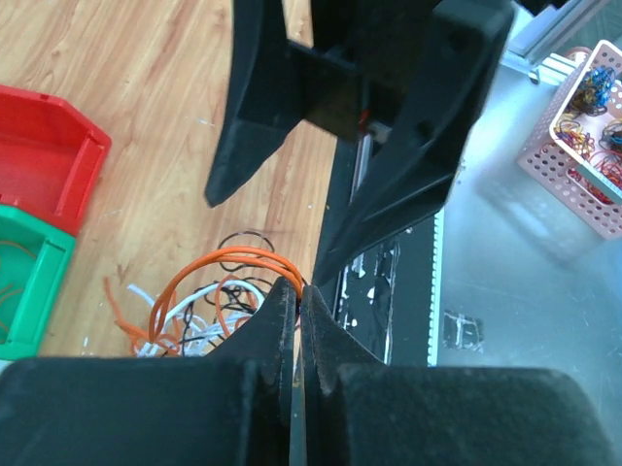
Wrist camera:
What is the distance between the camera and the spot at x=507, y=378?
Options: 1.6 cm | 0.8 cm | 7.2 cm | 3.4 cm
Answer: 3.4 cm
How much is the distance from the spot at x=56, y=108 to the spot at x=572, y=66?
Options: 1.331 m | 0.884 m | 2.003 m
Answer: 0.884 m
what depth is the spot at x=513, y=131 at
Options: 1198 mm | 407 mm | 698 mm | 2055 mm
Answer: 698 mm
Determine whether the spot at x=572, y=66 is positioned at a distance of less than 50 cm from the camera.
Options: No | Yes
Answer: No
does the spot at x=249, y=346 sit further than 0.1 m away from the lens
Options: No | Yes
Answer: No
